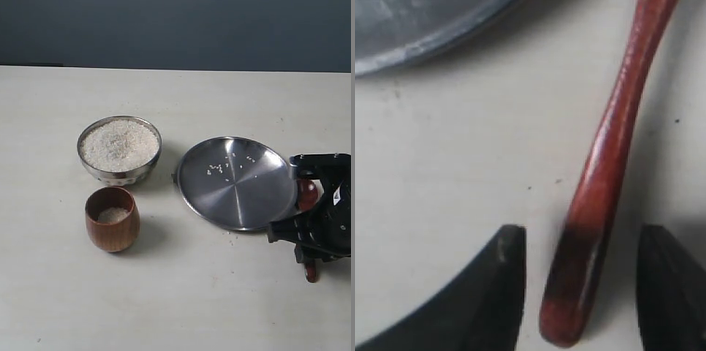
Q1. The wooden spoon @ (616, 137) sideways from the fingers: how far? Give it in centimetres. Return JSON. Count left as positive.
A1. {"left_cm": -0.8}

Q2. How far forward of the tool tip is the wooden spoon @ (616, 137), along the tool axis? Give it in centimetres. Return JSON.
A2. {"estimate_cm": 0.9}

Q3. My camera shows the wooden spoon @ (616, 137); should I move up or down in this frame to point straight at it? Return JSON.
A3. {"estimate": "up"}

